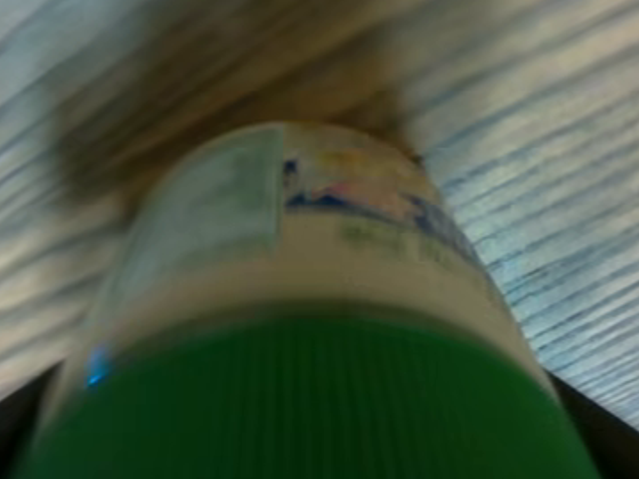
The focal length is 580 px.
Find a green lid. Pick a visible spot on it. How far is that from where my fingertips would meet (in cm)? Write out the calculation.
Where the fingertips would meet: at (305, 393), depth ~ 9.5 cm
Green lid: at (294, 408), depth ~ 5.4 cm
Ahead = object depth - fingertip depth = 5.4 - 9.5 = -4.1 cm
Right of the fingertips ~ -0.1 cm
Down from the fingertips ~ -1.3 cm
Total distance = sqrt(ahead**2 + right**2 + down**2) = sqrt((-4.1)**2 + (-0.1)**2 + (-1.3)**2) = 4.3 cm
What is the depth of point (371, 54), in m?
0.109
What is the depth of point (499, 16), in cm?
10.7
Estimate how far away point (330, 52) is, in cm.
10.8
